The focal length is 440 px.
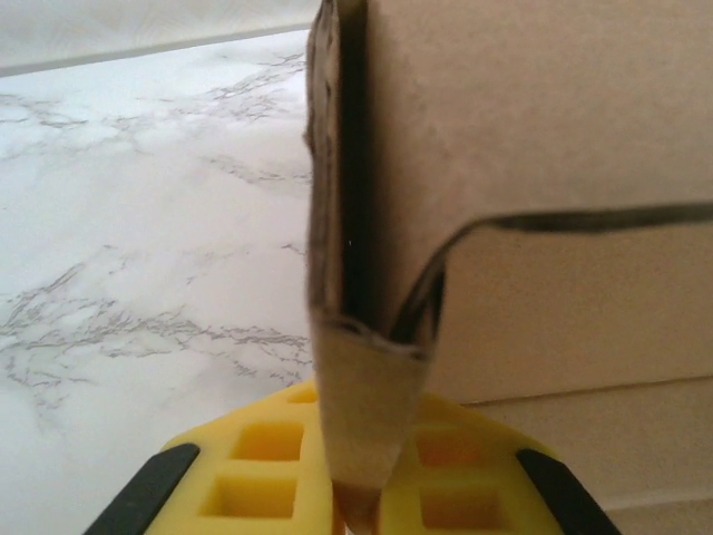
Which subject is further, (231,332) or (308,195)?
(308,195)

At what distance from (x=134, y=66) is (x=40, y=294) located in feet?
0.58

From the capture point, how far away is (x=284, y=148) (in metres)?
0.26

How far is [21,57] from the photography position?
0.31m

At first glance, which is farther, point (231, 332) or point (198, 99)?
point (198, 99)

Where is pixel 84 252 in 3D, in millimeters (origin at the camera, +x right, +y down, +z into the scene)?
(-143, -7, 228)

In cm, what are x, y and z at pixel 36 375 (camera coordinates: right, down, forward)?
(-14.5, 5.0, 19.6)

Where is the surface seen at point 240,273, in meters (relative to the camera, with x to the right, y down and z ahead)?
(-0.058, 0.004, 0.220)

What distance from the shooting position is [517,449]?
64 mm

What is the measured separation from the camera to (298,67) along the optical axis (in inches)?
11.82

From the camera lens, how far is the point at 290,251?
226mm

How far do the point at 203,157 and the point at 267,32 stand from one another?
12.9 cm

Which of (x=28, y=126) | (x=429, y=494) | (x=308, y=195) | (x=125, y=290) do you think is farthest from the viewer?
(x=28, y=126)

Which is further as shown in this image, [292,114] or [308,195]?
[292,114]

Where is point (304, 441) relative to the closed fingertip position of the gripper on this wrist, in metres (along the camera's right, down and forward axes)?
(-0.009, -0.002, -0.027)

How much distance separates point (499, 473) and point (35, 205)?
280mm

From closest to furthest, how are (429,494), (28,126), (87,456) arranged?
(429,494) < (87,456) < (28,126)

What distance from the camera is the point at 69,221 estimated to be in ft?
0.78

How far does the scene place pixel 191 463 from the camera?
6.0cm

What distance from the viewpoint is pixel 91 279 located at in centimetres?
22.0

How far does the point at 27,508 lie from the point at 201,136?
0.669 feet

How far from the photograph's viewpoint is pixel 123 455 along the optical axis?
0.18 meters

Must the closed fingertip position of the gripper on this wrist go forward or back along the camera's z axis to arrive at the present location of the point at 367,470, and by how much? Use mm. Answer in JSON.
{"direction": "back", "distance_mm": 39}

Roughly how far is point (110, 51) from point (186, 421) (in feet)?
0.94

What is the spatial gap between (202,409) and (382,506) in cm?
15.6

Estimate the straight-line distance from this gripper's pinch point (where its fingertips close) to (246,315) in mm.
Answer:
126

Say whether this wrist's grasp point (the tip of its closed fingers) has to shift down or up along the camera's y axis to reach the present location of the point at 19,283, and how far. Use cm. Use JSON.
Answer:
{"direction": "up", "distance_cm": 2.0}
